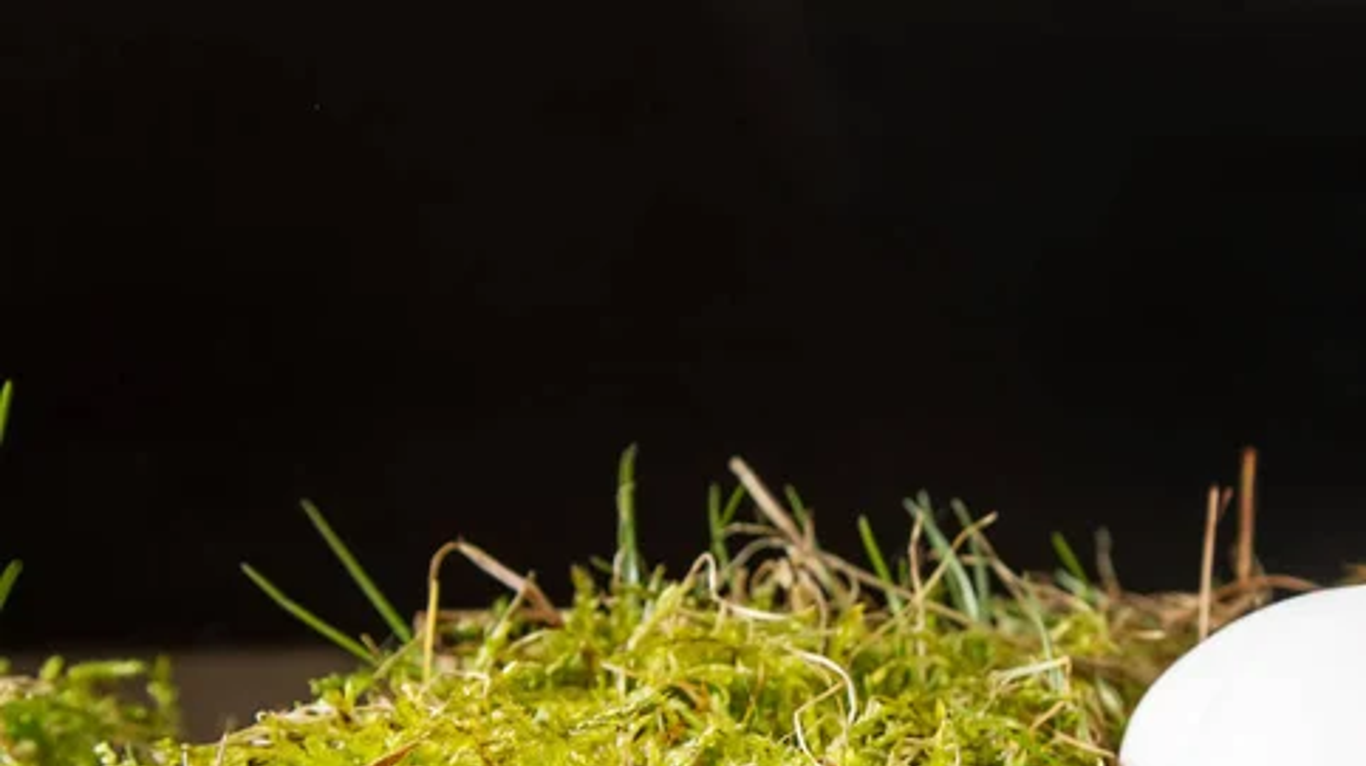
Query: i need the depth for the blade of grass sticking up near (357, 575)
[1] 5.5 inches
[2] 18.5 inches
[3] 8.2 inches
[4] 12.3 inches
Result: [4] 12.3 inches
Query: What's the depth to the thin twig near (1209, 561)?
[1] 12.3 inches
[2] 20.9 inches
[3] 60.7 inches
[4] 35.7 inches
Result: [1] 12.3 inches
